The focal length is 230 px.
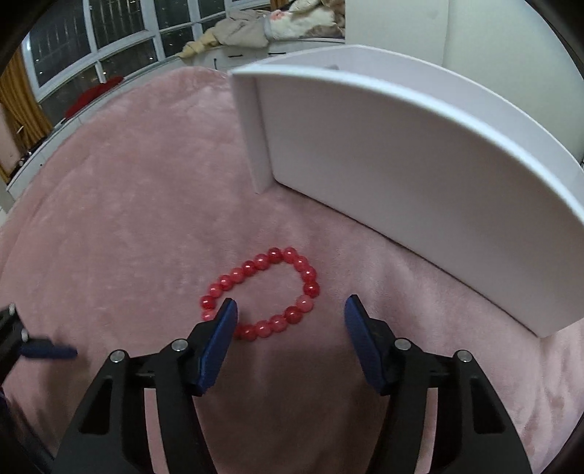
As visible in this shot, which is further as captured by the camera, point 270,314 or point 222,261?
point 222,261

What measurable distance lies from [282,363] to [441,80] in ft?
0.896

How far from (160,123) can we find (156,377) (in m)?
0.352

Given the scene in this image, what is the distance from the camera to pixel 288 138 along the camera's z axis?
5.16 inches

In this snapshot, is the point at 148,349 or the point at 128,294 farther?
the point at 128,294

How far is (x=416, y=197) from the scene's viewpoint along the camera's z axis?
10.2 centimetres

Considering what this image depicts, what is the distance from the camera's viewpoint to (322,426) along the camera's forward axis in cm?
8.7

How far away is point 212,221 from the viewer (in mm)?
169

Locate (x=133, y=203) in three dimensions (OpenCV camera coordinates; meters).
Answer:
(-0.164, -0.040, 0.187)

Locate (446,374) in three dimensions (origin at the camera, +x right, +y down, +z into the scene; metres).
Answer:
(0.058, 0.050, 0.058)

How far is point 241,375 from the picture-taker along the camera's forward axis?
0.108 metres

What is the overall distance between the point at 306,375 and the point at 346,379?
0.86 inches

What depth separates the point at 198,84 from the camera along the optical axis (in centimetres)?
41.7

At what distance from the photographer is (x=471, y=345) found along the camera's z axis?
93mm

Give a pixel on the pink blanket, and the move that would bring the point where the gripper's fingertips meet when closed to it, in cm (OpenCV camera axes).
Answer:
[128,219], offset (-16.1, -5.9, 4.7)

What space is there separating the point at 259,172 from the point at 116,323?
0.164m

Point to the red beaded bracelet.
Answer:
(261, 292)

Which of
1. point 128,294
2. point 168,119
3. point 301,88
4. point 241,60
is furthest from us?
point 241,60

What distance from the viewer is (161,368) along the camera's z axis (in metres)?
0.059

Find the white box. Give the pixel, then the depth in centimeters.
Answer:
(402,175), 9.8 centimeters
